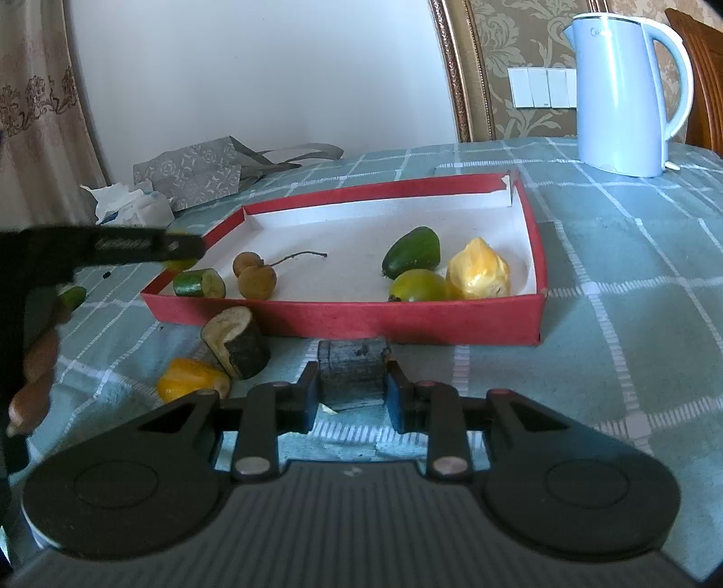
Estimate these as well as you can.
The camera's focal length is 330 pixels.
From the viewpoint of this photo, the spot at (568, 375) is 14 centimeters away.
In this image, the depth of the spot at (220, 267) is roughly 34 centimeters.
The spot at (618, 288) appears at a camera distance of 18 centimeters.
When the spot at (442, 164) and the spot at (160, 81) are compared by distance to the camera, the closer is the spot at (442, 164).
Taking depth into account, the spot at (470, 81) and the spot at (618, 288) are 58 centimeters apart.
In camera coordinates, the spot at (294, 144) has a depth of 84 centimeters.
